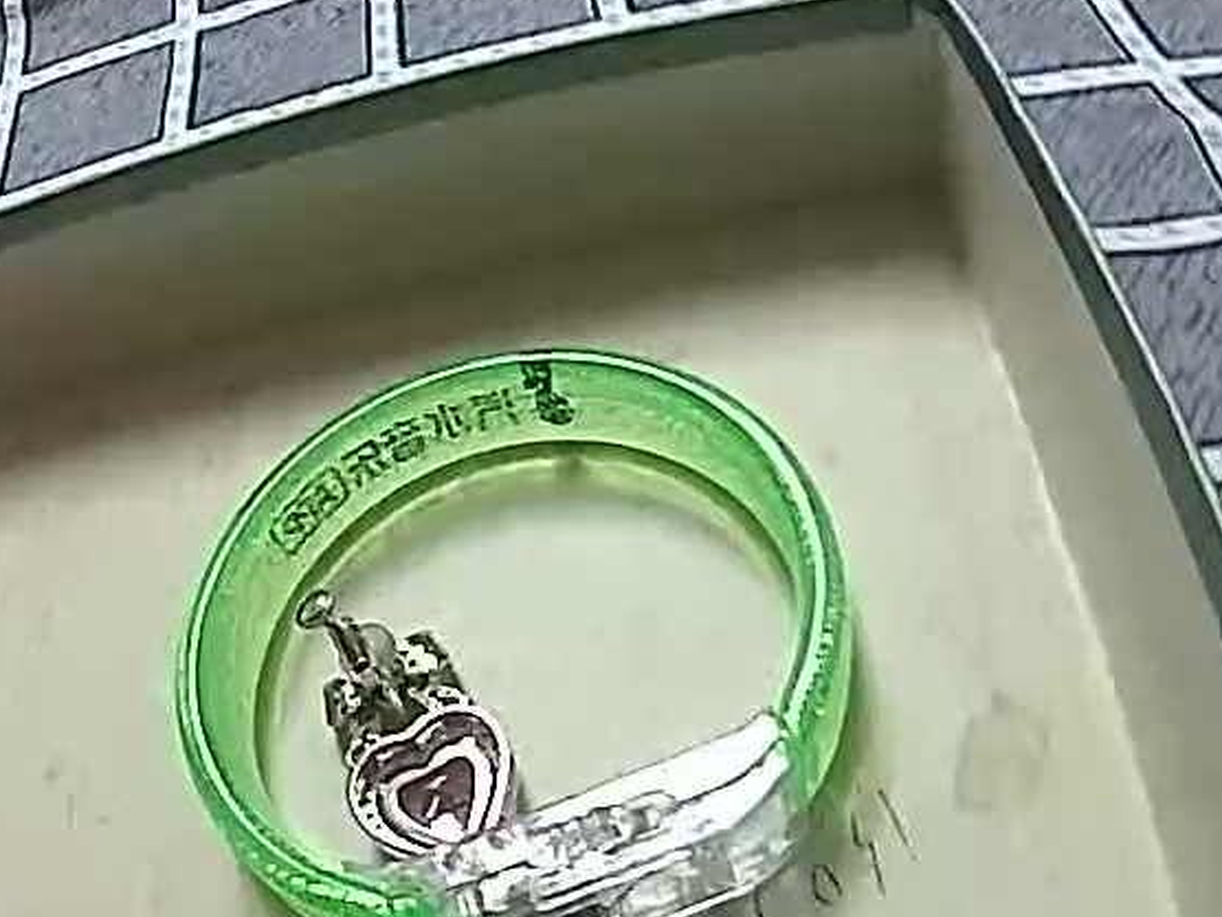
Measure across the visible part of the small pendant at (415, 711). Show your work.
Real size: about 1.5 cm
Endpoints: (335, 734), (468, 697)
Size in the image = sqrt((468 - 335)^2 + (734 - 697)^2) = 138 px
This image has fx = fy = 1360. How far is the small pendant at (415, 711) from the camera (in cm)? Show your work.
Depth = focal length * real size / size in the image = 1360 * 1.5 / 138 = 14.8 cm
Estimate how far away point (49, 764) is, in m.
0.167
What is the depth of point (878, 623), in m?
0.149
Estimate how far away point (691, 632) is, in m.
0.154
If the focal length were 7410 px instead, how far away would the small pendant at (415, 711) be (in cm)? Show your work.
Depth = focal length * real size / size in the image = 7410 * 1.5 / 138 = 80.5 cm
